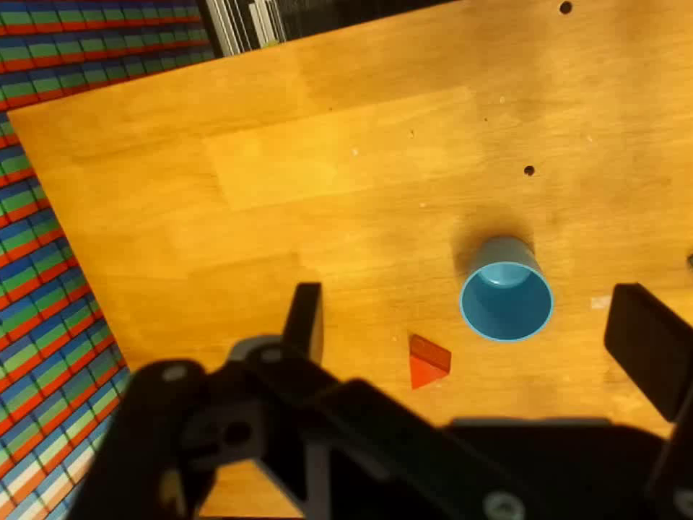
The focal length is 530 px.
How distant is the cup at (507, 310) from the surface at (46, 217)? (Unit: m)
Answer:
Roughly 0.580 meters in a straight line.
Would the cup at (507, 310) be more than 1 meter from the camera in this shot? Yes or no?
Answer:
No
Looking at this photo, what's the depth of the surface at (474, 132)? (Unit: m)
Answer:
0.477 meters from the camera.
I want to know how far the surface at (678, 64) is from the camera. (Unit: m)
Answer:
Roughly 0.415 meters from the viewpoint.
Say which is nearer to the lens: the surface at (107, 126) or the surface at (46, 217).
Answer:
I'd say the surface at (107, 126).
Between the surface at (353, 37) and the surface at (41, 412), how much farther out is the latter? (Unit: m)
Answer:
My estimate is 0.198 meters.
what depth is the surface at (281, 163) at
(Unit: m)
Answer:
It's about 0.538 meters away.
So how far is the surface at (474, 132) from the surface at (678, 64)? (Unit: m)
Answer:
I'd say 0.169 meters.
